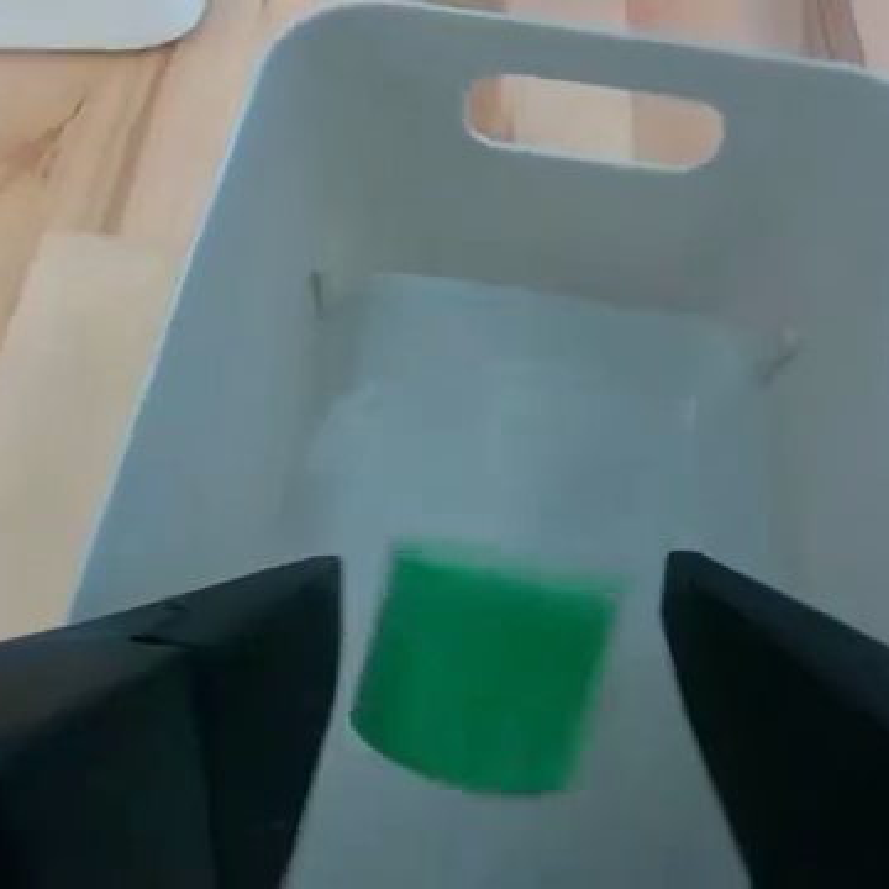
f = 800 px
Question: Could you estimate how far the green round block at (x=490, y=633) is from the camera? In meters, please.
Answer: 0.10 m

